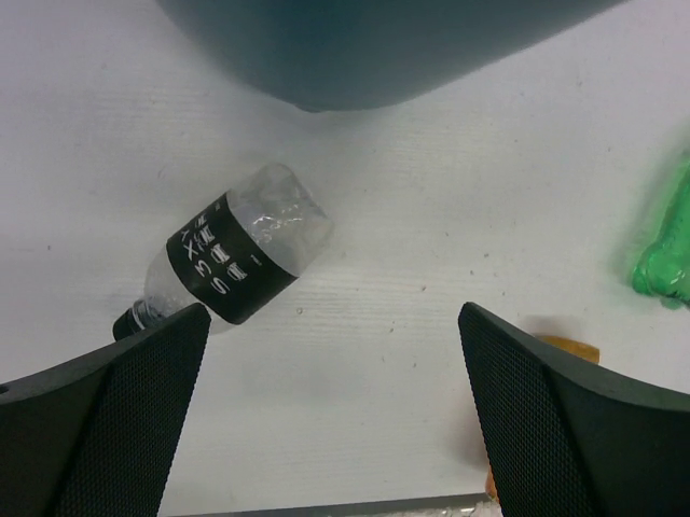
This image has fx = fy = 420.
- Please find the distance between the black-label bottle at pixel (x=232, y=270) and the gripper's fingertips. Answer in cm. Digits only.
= 8.4
